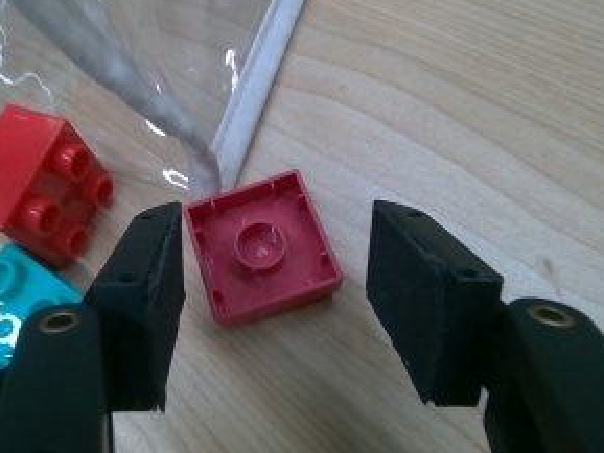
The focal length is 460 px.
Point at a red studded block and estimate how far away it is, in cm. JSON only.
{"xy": [32, 180], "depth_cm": 10.7}
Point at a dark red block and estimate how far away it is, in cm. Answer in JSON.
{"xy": [264, 245], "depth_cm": 11.5}
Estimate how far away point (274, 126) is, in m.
0.141
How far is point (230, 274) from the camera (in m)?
0.115
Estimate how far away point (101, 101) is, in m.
0.153
